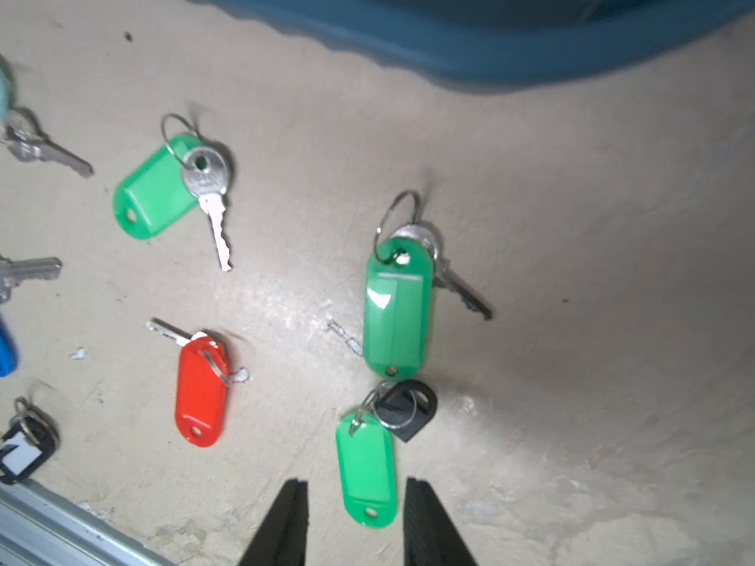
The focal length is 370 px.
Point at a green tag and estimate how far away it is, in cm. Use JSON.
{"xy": [367, 452], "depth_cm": 14.4}
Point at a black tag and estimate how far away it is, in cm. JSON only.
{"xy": [407, 406], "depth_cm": 13.5}
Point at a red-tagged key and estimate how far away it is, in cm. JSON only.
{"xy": [202, 360], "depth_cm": 14.8}
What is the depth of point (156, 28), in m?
0.13
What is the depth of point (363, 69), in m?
0.12
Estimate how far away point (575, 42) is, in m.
0.10
